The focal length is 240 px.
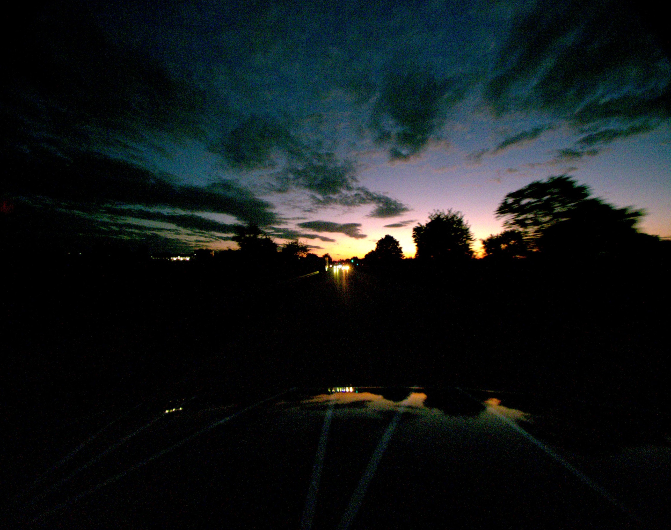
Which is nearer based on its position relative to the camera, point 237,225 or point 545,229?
point 545,229

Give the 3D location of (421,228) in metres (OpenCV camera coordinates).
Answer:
(18.63, -8.63, 51.74)

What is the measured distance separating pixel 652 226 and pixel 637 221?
560cm

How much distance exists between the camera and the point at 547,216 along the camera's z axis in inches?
978

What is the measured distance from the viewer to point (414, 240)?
51655mm

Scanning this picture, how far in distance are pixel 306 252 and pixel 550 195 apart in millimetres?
62269

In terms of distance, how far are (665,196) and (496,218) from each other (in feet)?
47.9

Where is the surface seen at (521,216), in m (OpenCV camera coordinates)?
(20.26, -5.62, 25.90)

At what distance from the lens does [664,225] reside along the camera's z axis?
14159 millimetres

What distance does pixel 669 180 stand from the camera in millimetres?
13748

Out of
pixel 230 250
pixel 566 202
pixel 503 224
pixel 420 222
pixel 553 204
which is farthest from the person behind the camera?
pixel 420 222

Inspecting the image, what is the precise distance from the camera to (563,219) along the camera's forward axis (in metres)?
20.6

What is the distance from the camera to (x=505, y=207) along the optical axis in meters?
25.7

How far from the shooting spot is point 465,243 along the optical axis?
4119cm

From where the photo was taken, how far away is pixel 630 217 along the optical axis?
60.3 ft

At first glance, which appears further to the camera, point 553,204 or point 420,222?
point 420,222

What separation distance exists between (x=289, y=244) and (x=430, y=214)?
46112 mm

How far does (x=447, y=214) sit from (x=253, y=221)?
4115cm

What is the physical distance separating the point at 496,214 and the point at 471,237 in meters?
14.5

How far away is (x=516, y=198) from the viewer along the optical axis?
2648 cm

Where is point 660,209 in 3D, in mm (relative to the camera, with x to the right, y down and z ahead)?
(19297, -3440, 14047)

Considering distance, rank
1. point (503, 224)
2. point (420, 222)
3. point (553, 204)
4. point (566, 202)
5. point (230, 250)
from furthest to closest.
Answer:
point (420, 222)
point (230, 250)
point (503, 224)
point (553, 204)
point (566, 202)

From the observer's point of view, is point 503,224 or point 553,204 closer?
point 553,204
